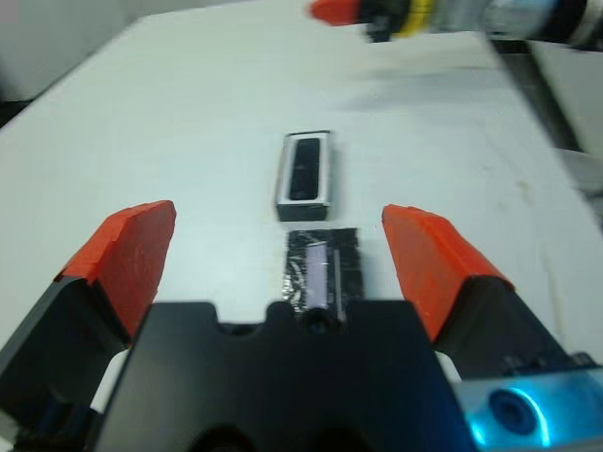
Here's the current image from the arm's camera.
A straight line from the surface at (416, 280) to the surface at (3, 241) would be 39 cm long.
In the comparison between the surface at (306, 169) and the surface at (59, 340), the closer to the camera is the surface at (59, 340).
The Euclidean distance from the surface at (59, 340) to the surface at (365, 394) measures 7 cm.
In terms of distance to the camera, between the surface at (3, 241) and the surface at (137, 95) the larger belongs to the surface at (137, 95).
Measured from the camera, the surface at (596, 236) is 22 cm away.
